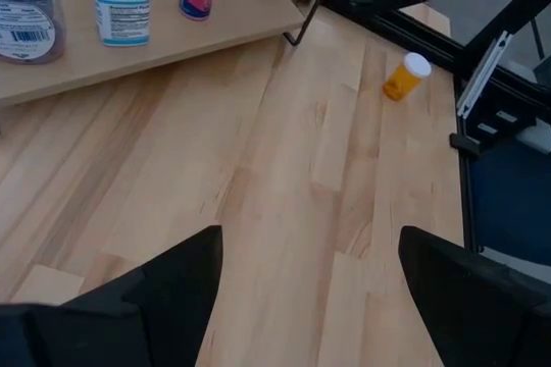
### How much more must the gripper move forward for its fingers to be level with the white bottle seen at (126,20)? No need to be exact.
10 in along the approach axis.

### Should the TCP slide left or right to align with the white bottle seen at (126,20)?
Easy: left.

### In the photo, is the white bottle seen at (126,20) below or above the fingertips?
The white bottle seen at (126,20) appears above the fingertips in the photo.

